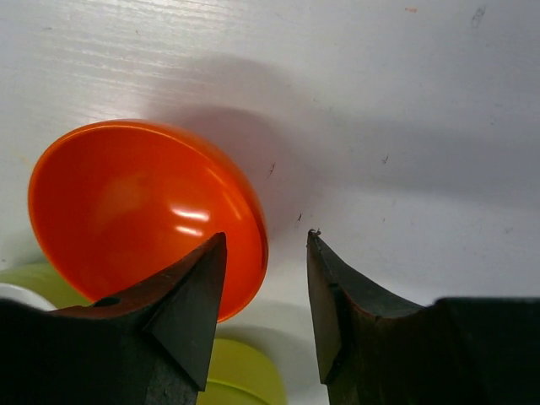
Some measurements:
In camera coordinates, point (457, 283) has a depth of 21.1 cm.
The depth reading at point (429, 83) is 15.8 cm.
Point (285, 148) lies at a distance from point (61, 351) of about 15.0 cm.
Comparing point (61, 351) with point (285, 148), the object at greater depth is point (285, 148).
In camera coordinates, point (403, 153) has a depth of 17.5 cm.
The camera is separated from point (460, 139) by 16.9 cm.
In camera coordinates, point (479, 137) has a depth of 16.7 cm.
